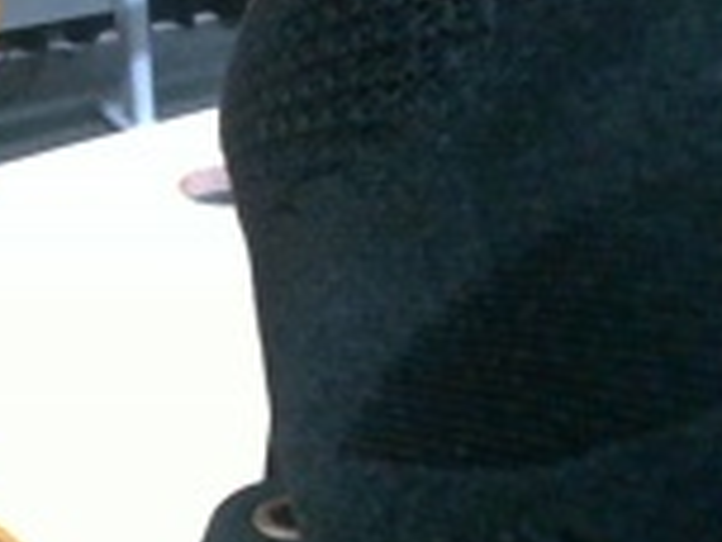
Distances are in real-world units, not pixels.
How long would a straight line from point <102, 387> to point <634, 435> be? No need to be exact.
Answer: Roughly 0.35 metres in a straight line.
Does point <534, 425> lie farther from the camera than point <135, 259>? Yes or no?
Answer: no
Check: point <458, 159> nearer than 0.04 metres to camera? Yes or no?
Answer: no
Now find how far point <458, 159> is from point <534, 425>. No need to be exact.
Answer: About 0.02 metres apart.
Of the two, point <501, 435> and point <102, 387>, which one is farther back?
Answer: It's point <102, 387>.
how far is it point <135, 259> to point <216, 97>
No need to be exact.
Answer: My estimate is 1.75 metres.
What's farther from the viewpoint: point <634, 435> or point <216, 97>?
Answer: Probably point <216, 97>.
